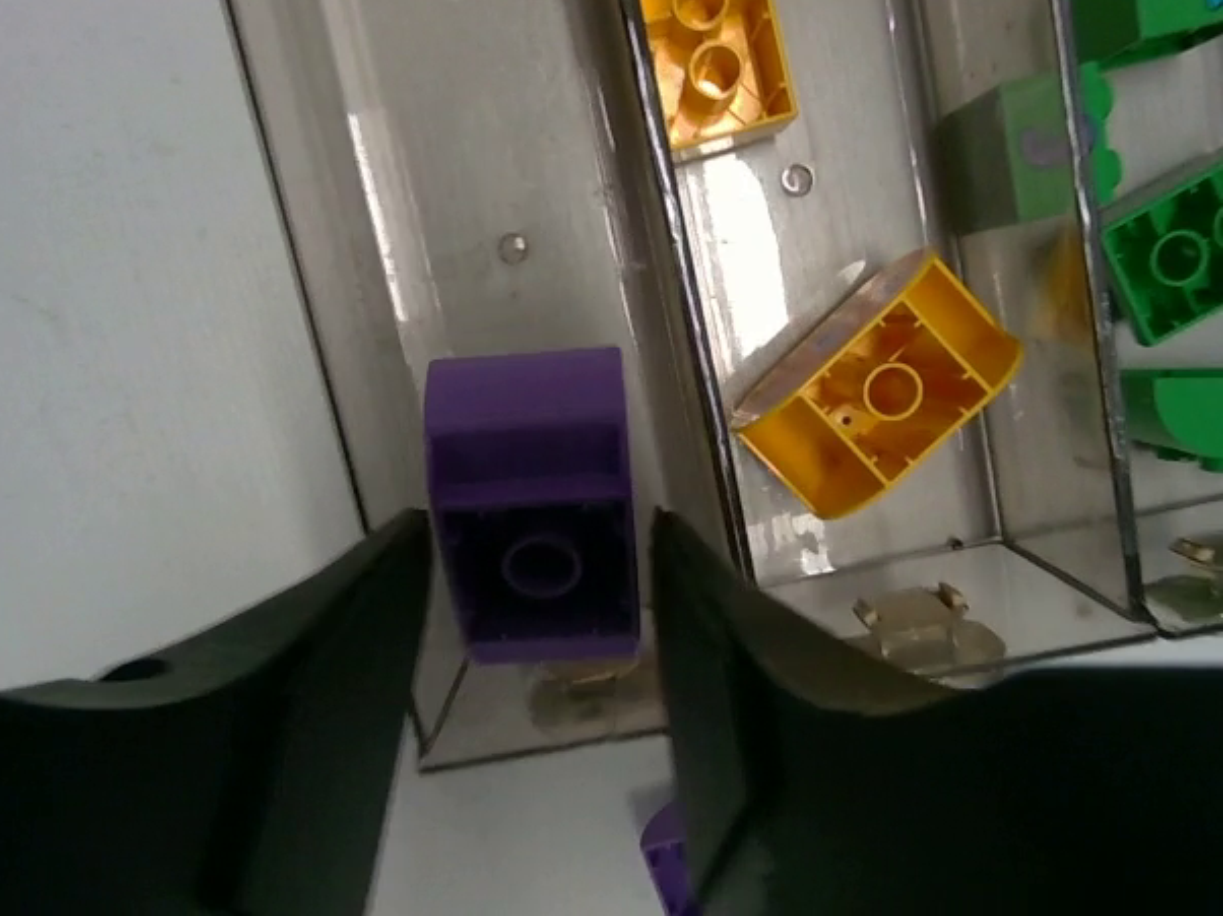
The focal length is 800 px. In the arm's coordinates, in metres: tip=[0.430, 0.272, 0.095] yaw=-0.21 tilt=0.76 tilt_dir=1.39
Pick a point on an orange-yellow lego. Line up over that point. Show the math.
Orange-yellow lego: at (909, 356)
Where the gripper would land: (539, 529)
Error right in the picture ≈ 0.082 m
Error up in the picture ≈ 0.033 m
Picture right, in the arm's axes = (cos(yaw), sin(yaw)) = (cos(-0.21), sin(-0.21)) = (0.978, -0.208)
Picture up, in the arm's axes = (-sin(yaw), cos(yaw)) = (0.208, 0.978)
Move = error right × picture right + error up × picture up = 0.082 × (0.978, -0.208) + 0.033 × (0.208, 0.978) = (0.087, 0.015) m
Target = tip + move = (0.430, 0.272) + (0.087, 0.015) = (0.517, 0.287) m
Length of the move = √(0.087² + 0.015²) = 0.088 m
Lined up before moving (within 0.02 m)? 0.088 ≥ 0.02, so no
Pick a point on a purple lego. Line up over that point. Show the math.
Purple lego: at (525, 429)
Where the gripper would land: (539, 529)
Error right in the picture ≈ -0.002 m
Error up in the picture ≈ 0.020 m
Picture right, in the arm's axes = (cos(yaw), sin(yaw)) = (cos(-0.21), sin(-0.21)) = (0.978, -0.208)
Picture up, in the arm's axes = (-sin(yaw), cos(yaw)) = (0.208, 0.978)
Move = error right × picture right + error up × picture up = -0.002 × (0.978, -0.208) + 0.020 × (0.208, 0.978) = (0.002, 0.020) m
Target = tip + move = (0.430, 0.272) + (0.002, 0.020) = (0.432, 0.292) m
Length of the move = √(0.002² + 0.020²) = 0.02010 m
Lined up before moving (within 0.02 m)? 0.02010 ≥ 0.02, so no
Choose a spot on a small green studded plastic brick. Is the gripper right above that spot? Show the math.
Small green studded plastic brick: at (1148, 3)
Where the gripper would land: (539, 529)
Error right in the picture ≈ 0.130 m
Error up in the picture ≈ 0.110 m
Picture right, in the arm's axes = (cos(yaw), sin(yaw)) = (cos(-0.21), sin(-0.21)) = (0.978, -0.208)
Picture up, in the arm's axes = (-sin(yaw), cos(yaw)) = (0.208, 0.978)
Move = error right × picture right + error up × picture up = 0.130 × (0.978, -0.208) + 0.110 × (0.208, 0.978) = (0.150, 0.081) m
Target = tip + move = (0.430, 0.272) + (0.150, 0.081) = (0.580, 0.353) m
Length of the move = √(0.150² + 0.081²) = 0.170 m
Lined up (within 0.02 m)? 0.170 ≥ 0.02, so no
